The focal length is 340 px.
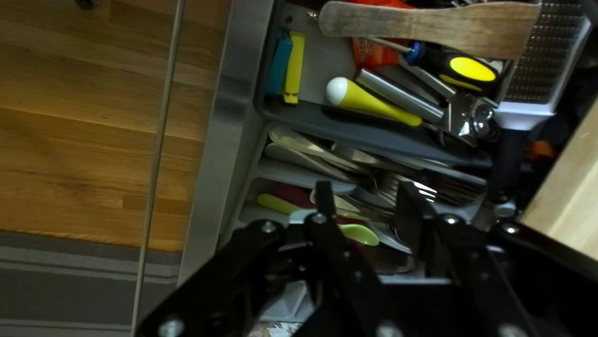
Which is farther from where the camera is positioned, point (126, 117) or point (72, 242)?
point (72, 242)

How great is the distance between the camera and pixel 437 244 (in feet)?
0.367

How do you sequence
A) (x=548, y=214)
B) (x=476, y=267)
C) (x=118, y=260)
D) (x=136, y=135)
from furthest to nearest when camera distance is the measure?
(x=118, y=260) > (x=136, y=135) > (x=548, y=214) > (x=476, y=267)

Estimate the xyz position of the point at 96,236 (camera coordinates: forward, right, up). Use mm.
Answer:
(1173, -703, -228)

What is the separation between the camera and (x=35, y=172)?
1022mm

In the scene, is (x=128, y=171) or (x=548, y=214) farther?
(x=128, y=171)

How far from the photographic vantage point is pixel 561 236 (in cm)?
25.1

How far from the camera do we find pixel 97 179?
107.8 centimetres

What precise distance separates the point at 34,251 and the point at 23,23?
28.56 inches

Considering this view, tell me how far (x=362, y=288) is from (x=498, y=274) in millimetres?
37

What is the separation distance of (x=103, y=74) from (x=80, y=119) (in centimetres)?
15.5

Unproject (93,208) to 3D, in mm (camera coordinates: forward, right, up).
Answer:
(1121, -681, -124)

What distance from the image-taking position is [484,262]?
95 millimetres

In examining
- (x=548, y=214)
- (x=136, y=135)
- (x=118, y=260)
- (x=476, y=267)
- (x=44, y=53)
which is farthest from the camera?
(x=118, y=260)

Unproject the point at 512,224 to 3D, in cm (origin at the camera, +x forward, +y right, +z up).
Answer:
(12.0, 7.4, -1.9)

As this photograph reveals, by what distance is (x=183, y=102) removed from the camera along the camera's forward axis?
40.21 inches

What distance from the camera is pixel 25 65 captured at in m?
0.886

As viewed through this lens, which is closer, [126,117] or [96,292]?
[126,117]

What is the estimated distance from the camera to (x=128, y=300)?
132.3 centimetres

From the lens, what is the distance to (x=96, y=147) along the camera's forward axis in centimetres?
102.8

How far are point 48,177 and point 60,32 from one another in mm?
437

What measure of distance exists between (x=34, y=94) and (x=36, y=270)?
63.0 cm

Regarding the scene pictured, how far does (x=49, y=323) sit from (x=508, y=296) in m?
1.635
